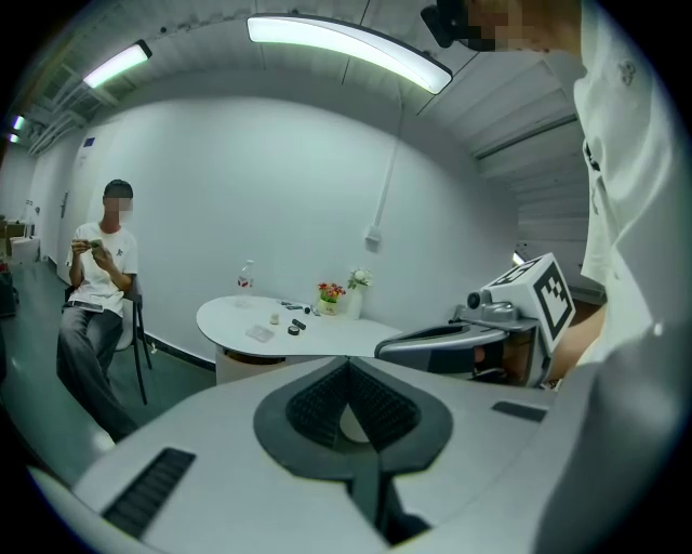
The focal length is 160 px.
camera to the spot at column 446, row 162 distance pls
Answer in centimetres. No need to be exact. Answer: Roughly 118 centimetres.
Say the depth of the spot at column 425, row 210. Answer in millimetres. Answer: Roughly 1188 millimetres.
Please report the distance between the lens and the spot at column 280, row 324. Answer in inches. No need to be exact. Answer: Roughly 27 inches.
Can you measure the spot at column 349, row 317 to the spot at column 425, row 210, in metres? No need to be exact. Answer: Roughly 1.02 metres.
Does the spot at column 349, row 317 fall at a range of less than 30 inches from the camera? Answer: No.
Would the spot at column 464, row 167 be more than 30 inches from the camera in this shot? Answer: Yes.
